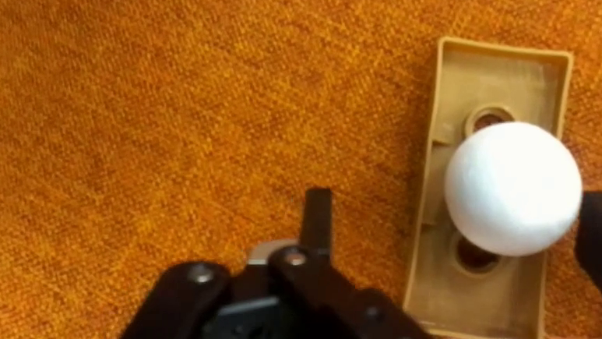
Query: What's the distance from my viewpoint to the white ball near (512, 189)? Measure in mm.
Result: 145
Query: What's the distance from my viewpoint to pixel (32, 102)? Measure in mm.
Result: 205
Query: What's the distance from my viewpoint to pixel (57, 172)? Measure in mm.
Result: 202
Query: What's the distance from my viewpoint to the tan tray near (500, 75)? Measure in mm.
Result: 180
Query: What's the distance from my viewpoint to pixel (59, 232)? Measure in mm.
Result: 200
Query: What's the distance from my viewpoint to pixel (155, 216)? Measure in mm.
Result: 196
